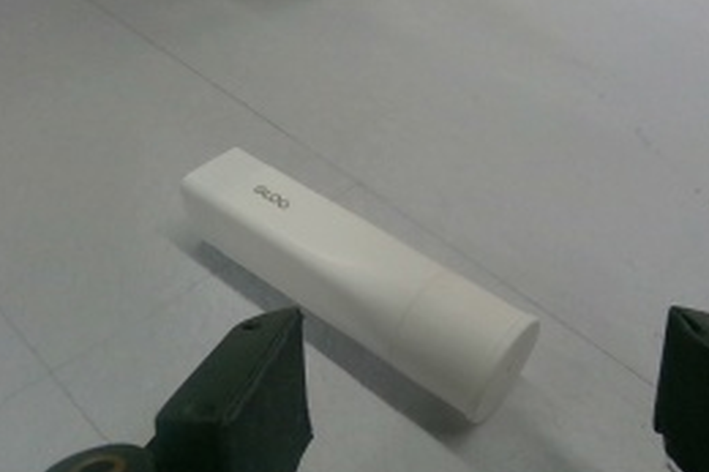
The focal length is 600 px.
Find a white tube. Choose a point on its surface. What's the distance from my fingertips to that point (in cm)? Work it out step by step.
Where the fingertips would meet: pixel (476, 350), depth: about 11.2 cm
White tube: pixel (429, 323), depth: about 11.8 cm
Ahead = object depth - fingertip depth = 11.8 - 11.2 = 0.6 cm
Right of the fingertips: about -0.9 cm
Down from the fingertips: about -0.5 cm
Total distance = sqrt(ahead^2 + right^2 + down^2) = sqrt(0.6^2 + (-0.9)^2 + (-0.5)^2) = 1.2 cm
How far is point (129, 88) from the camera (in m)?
0.196
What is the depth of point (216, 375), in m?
0.075
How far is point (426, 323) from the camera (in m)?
0.118
